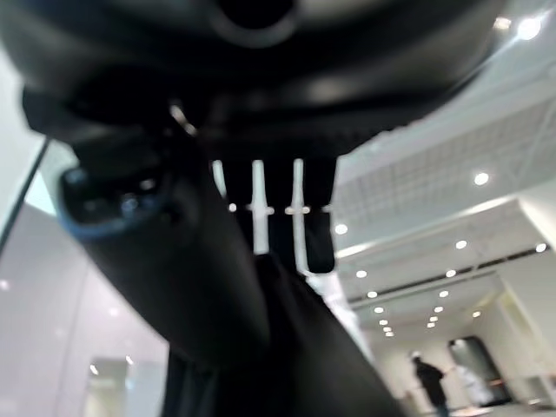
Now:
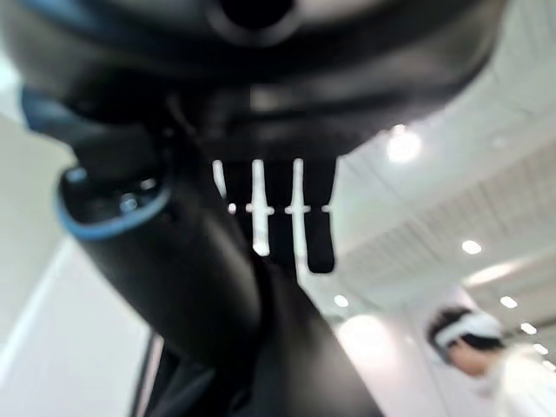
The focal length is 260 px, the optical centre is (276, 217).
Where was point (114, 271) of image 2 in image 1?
on the gripper
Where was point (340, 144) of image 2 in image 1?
on the gripper
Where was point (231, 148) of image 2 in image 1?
on the gripper
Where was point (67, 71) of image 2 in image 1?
on the gripper
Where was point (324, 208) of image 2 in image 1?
on the gripper
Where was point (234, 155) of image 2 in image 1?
on the gripper
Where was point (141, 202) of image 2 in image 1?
on the gripper
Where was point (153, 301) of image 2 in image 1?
on the gripper
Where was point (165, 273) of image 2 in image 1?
on the gripper
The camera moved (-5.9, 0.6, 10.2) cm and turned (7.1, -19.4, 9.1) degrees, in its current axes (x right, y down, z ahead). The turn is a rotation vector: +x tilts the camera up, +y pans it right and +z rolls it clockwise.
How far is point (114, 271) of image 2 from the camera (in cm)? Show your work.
In image 1: it moves with the camera, so can't triangulate
Estimated depth: about 5.6 cm
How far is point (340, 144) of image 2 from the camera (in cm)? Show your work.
In image 1: it moves with the camera, so can't triangulate
Estimated depth: about 7.0 cm
